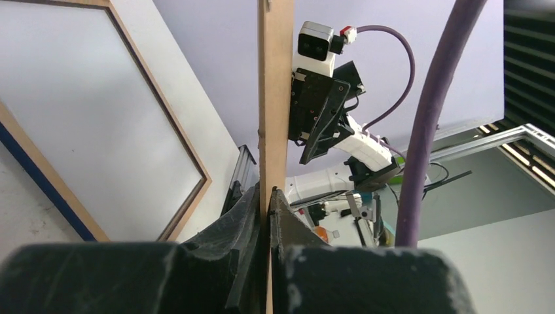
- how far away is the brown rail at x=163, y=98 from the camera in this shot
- 639 mm
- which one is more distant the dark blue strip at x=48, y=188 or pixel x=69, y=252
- the dark blue strip at x=48, y=188
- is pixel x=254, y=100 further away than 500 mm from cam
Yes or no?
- yes
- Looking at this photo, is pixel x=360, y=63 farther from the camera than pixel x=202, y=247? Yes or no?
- yes
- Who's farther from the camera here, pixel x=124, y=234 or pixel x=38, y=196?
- pixel x=124, y=234
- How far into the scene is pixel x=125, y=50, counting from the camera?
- 579 mm
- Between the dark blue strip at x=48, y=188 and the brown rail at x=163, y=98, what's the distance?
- 346 mm
